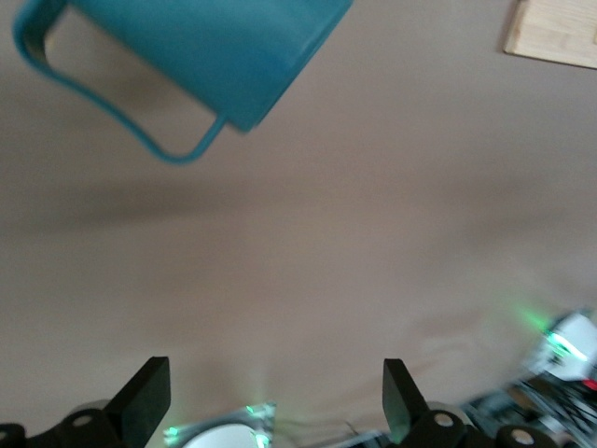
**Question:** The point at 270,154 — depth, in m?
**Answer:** Around 0.438 m

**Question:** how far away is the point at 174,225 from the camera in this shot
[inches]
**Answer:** Around 17.1 in

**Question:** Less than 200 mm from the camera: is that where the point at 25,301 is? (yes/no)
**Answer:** No

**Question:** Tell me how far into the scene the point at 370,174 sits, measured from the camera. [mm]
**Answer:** Around 510 mm

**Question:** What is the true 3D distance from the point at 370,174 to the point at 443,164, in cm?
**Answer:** Around 13.2 cm

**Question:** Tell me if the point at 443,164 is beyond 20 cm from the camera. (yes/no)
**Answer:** Yes

